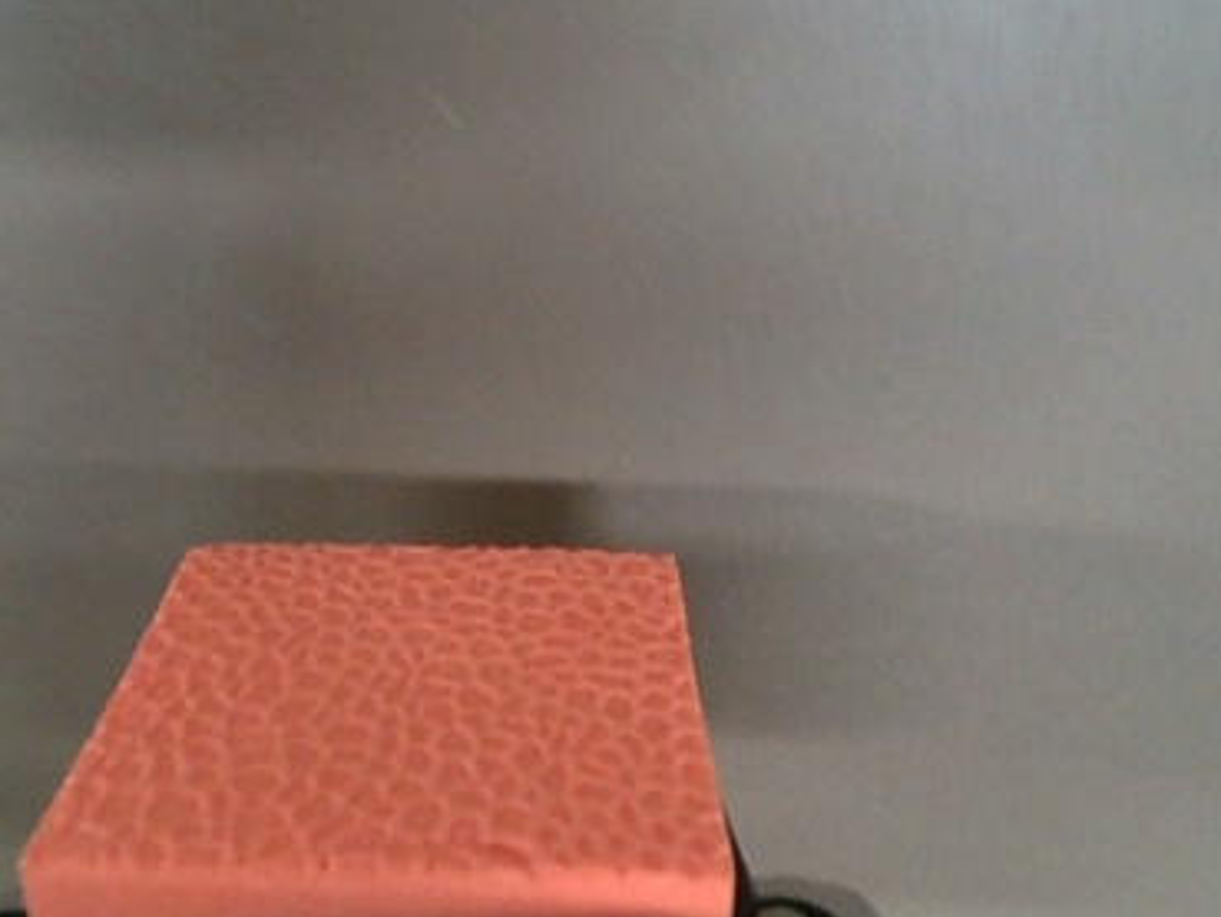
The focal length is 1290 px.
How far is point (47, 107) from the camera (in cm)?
16.4
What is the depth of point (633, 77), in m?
0.159
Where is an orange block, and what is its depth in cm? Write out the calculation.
Position in the image: (382, 852)
Edges: (34, 840), (726, 840)
Span in the image = 726 - 34 = 692 px
Real span ≈ 5.9 cm
Depth = focal length × real span / span in the image = 1290 × 5.9 / 692 = 11.0 cm
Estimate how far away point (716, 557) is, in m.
0.179
